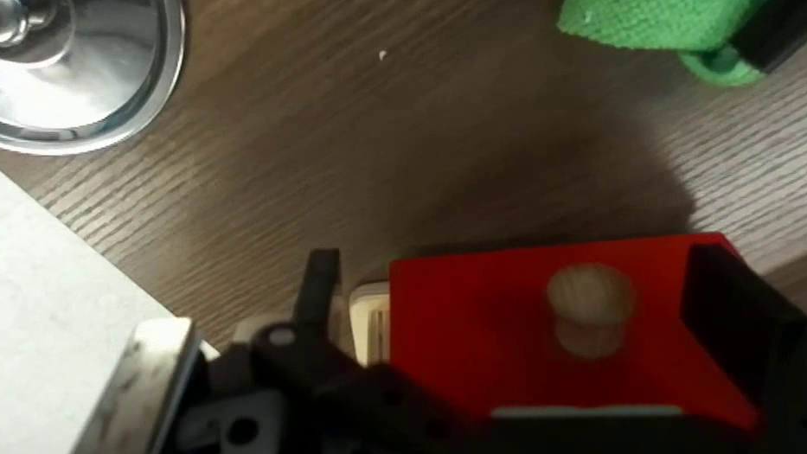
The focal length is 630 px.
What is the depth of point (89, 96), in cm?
20.2
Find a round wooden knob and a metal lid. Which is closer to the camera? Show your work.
Round wooden knob: at (590, 303), depth ≈ 16.2 cm
Metal lid: at (20, 19), depth ≈ 18.7 cm
Comparison: 16.2 < 18.7
Closer: round wooden knob
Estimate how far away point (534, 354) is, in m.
0.168
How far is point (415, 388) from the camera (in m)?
0.092
